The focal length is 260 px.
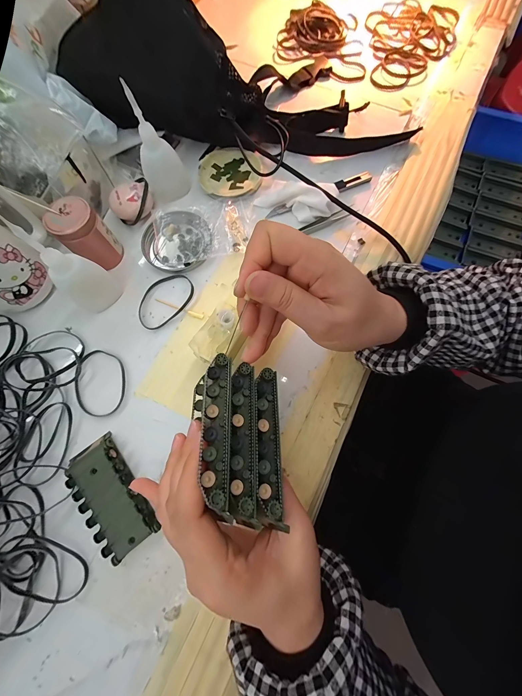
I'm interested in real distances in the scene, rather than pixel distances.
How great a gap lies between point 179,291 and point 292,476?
0.725 feet

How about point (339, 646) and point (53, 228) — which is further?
point (53, 228)

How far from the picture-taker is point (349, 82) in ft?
1.234

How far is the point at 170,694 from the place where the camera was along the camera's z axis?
204mm

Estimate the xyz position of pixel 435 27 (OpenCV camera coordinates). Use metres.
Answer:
(0.264, -0.488, 0.388)

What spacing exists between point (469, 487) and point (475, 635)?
148mm

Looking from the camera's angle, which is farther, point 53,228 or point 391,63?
point 391,63

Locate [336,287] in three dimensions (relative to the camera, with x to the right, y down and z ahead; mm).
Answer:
(46, -37, 161)

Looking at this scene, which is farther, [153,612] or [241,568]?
[153,612]

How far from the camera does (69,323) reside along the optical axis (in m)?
0.287

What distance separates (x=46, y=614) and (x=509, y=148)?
94.0 cm

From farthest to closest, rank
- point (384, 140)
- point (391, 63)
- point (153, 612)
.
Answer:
1. point (391, 63)
2. point (384, 140)
3. point (153, 612)

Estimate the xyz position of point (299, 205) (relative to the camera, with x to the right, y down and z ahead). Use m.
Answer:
(0.044, -0.166, 0.301)

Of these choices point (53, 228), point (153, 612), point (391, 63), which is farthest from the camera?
point (391, 63)

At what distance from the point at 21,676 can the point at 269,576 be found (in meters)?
0.230

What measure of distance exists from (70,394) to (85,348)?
0.047 m

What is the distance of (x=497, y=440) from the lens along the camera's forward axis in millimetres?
363

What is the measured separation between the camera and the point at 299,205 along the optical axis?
30.2 centimetres

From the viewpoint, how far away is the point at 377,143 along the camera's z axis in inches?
12.76

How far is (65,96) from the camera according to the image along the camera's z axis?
10.99 inches

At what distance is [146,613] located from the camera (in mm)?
221

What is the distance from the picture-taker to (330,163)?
335 millimetres

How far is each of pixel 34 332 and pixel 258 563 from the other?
1.014 ft
